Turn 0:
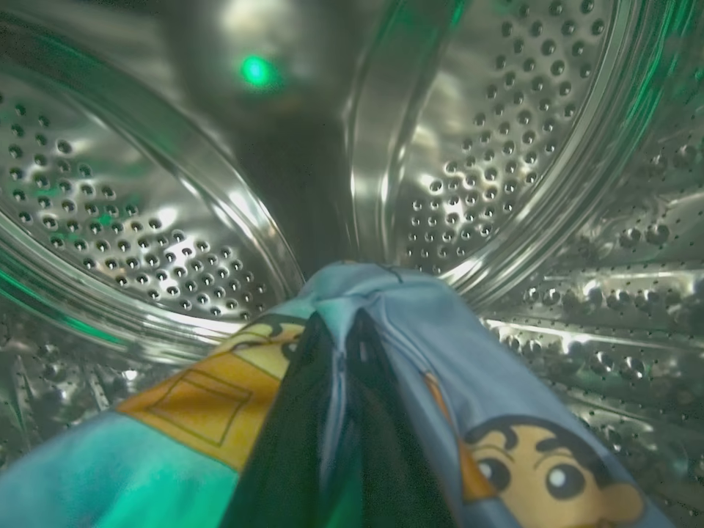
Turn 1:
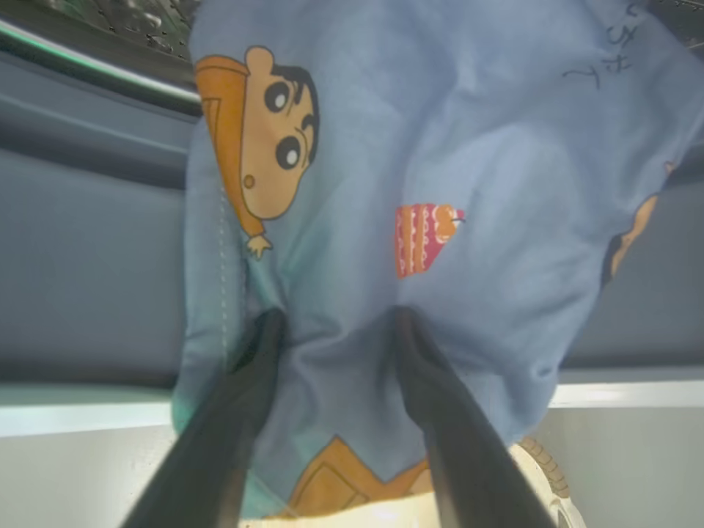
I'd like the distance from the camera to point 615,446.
Approx. 39.2 cm.
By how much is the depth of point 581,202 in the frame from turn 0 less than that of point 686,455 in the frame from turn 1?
13.9 cm.
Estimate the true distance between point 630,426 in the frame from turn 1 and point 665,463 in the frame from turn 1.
Approx. 5.5 cm.
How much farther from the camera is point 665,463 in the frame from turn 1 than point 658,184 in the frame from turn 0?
17.4 cm.
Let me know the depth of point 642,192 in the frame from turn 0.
Approx. 22.3 cm.
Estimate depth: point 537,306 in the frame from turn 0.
Approx. 27.4 cm.
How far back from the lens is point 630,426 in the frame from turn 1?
Approx. 39.5 cm.
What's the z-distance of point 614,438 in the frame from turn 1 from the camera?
Approx. 39.3 cm.
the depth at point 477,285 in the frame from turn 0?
Approx. 30.2 cm.
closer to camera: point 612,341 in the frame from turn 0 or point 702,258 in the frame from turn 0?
Point 702,258 in the frame from turn 0.
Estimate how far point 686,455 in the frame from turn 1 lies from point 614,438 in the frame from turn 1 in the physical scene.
Approx. 8.6 cm.
